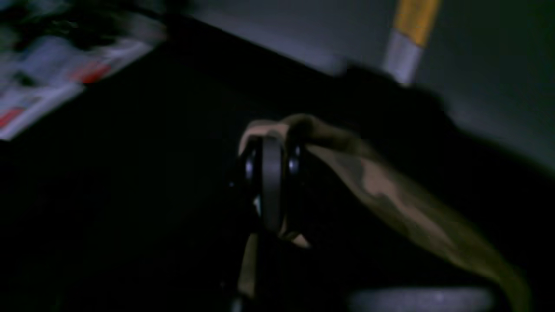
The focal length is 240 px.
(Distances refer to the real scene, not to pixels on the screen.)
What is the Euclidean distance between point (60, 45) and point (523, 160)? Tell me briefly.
It's about 109.0 cm.
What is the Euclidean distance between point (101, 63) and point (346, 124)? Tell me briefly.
It's about 62.2 cm.
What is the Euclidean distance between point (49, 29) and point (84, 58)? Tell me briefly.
It's about 15.8 cm.
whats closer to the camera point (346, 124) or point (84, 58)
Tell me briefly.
Going with point (346, 124).
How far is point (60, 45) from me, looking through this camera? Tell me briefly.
64.0 cm or so.
